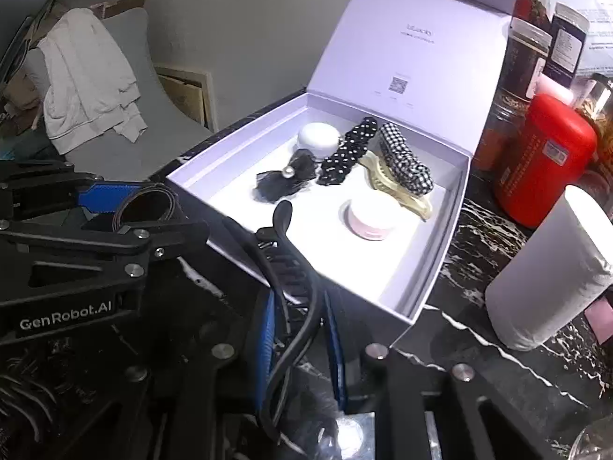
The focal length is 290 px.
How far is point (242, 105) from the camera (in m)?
0.811
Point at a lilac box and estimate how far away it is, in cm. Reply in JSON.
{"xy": [423, 28], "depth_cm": 27.8}
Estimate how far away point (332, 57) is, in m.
0.332
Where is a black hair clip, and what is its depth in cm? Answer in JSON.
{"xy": [272, 185], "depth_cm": 27.0}
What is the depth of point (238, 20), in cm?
61.9
